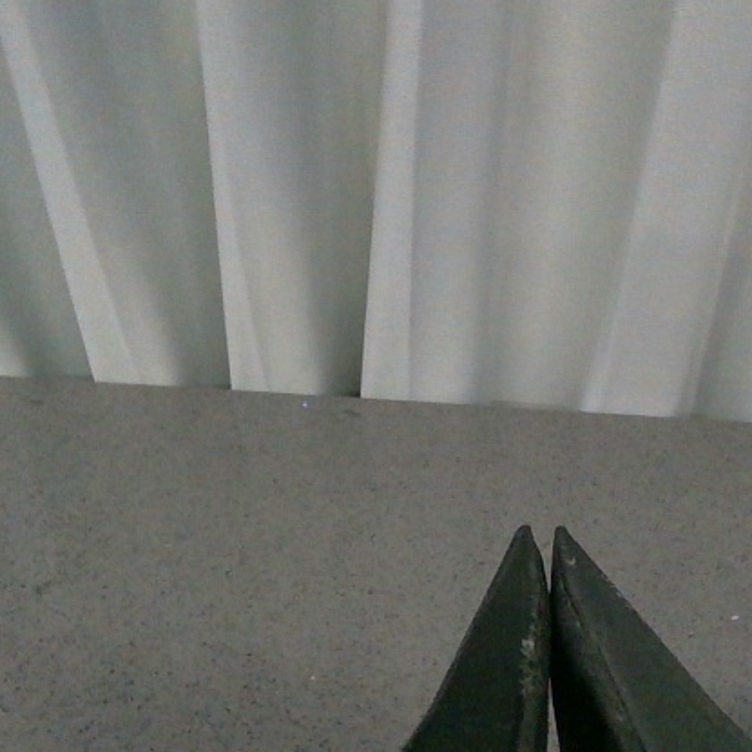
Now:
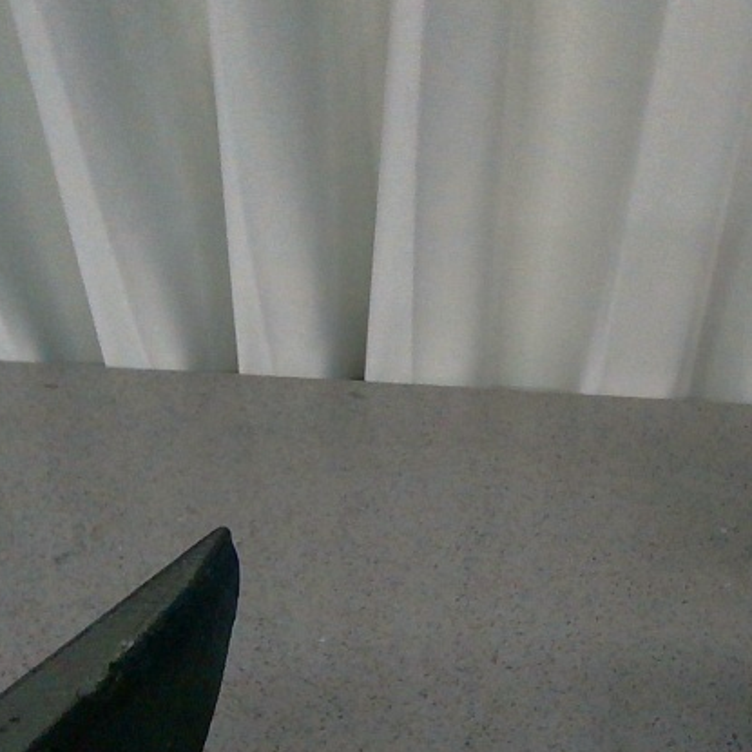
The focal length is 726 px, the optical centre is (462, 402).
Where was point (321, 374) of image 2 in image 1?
[316, 390]
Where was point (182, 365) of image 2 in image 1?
[172, 380]
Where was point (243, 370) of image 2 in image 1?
[235, 386]
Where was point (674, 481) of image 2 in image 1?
[679, 504]
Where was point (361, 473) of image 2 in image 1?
[355, 496]
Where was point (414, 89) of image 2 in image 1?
[411, 100]
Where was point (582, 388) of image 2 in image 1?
[584, 406]
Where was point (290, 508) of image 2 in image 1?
[282, 533]
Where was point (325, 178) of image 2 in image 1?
[319, 190]
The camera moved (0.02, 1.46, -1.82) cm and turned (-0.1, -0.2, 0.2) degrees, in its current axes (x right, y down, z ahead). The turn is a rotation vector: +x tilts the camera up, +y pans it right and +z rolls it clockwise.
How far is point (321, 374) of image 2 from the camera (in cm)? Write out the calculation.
Same point in image 1: (316, 390)
Lens distortion: small
Without the rotation = (316, 390) rotated by (0.1, 0.2, -0.2) degrees = (319, 389)
Shift in y = 389 - 374 = 15 px
Pixels from centre = 389 - 402 = -13 px
Depth = (focal length · move down - pixels from centre · move ahead) / shift = (726 · 1.46 - (-13) · (-1.82)) / 15 = (1059.96 - 23.66) / 15 = 1036.3 / 15 = 69.1 cm
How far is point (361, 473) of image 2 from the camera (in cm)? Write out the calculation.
Same point in image 1: (355, 496)
Lens distortion: small
Without the rotation = (355, 496) rotated by (0.1, 0.2, -0.2) degrees = (358, 495)
Shift in y = 495 - 473 = 22 px
Pixels from centre = 495 - 402 = 93 px
Depth = (focal length · move down - pixels from centre · move ahead) / shift = (726 · 1.46 - 93 · (-1.82)) / 22 = (1059.96 - (-169.26)) / 22 = 1229.22 / 22 = 55.9 cm
